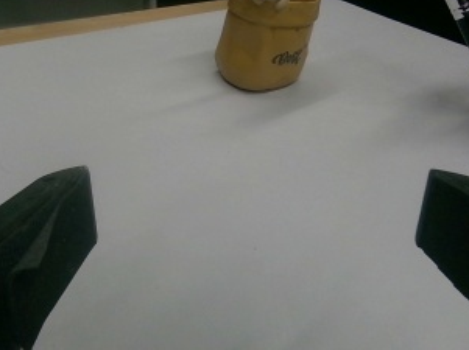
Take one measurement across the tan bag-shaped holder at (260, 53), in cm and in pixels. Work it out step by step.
Physical size: about 7.4 cm
Edges: (224, 24), (307, 45)
Size in the image = sqrt((307 - 224)^2 + (45 - 24)^2) = 86 px
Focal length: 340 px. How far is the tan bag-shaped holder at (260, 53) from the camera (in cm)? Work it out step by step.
Distance = focal length * physical size / size in the image = 340 * 7.4 / 86 = 29.3 cm
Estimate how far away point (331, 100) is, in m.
0.31
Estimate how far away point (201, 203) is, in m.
0.20
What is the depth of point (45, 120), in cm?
24.3
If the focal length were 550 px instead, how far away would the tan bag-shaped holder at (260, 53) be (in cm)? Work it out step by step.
Distance = focal length * physical size / size in the image = 550 * 7.4 / 86 = 47.3 cm
